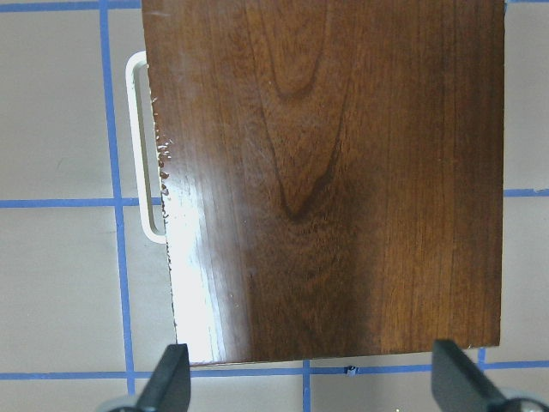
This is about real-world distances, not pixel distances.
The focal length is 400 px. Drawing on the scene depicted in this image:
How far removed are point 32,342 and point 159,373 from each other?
1.716 feet

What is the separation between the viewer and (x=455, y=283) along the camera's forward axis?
314mm

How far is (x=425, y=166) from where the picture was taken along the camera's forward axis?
301 millimetres

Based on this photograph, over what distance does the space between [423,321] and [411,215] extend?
8.7cm

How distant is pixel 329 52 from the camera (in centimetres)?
28.8

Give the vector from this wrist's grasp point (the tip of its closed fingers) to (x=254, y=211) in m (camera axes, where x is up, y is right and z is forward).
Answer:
(0.054, -0.030, 0.143)

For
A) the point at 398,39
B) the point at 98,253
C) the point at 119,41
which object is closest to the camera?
the point at 398,39

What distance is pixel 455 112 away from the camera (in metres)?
0.295

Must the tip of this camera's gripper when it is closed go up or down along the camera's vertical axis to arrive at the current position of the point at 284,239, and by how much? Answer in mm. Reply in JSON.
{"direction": "up", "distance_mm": 33}

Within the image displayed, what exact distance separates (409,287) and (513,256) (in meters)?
0.297

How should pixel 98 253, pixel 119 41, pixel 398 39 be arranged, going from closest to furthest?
pixel 398 39, pixel 119 41, pixel 98 253

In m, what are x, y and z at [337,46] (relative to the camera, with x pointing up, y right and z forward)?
(0.116, 0.044, 0.287)

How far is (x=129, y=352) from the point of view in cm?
53.9

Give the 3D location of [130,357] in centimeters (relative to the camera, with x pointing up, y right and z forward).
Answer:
(-20.3, -19.8, 54.0)

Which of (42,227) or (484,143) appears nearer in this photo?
(484,143)

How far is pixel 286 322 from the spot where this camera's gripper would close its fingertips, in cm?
15.9

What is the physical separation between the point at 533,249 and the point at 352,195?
364 mm

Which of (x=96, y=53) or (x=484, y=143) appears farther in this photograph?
(x=96, y=53)

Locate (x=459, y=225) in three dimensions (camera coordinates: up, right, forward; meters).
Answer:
(-0.014, 0.141, 0.307)

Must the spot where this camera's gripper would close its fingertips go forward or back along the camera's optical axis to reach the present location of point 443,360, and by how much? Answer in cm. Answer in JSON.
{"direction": "back", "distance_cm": 2.6}

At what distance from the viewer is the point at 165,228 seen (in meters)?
0.304

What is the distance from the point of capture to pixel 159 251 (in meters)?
0.521

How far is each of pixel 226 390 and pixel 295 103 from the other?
1.390ft

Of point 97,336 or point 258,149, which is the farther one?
point 97,336

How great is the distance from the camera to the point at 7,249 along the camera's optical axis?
1.701 ft

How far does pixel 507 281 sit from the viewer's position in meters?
0.530

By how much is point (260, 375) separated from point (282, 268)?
0.978 feet
